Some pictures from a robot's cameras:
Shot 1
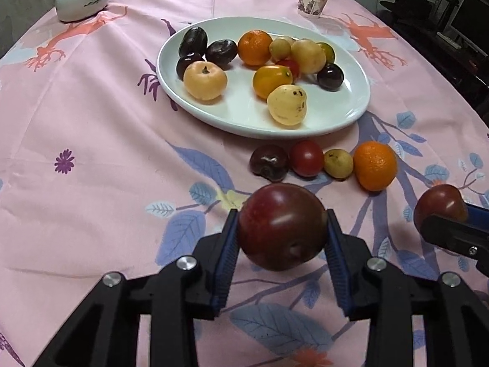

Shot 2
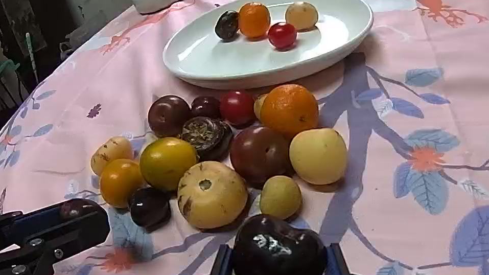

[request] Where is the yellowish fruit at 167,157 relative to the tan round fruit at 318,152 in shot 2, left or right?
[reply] left
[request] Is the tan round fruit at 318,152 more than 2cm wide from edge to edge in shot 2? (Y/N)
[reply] Y
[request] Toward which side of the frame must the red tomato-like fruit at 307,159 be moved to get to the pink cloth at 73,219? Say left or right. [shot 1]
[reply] left
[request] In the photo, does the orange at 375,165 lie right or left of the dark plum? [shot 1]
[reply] right
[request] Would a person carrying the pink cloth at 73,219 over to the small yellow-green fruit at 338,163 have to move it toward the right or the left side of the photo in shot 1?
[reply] right
